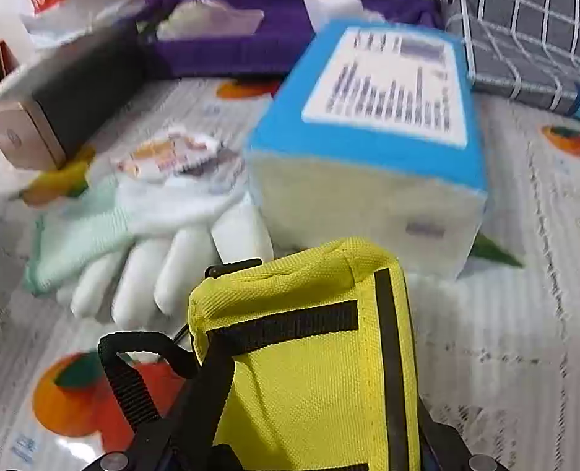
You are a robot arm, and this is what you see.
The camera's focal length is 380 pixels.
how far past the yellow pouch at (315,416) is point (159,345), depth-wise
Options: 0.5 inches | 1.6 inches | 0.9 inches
1.6 inches
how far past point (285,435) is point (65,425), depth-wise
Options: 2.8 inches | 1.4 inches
1.4 inches
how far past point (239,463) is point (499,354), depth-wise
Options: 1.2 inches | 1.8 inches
1.8 inches
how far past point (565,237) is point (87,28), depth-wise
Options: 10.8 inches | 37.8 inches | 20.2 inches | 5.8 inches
10.8 inches
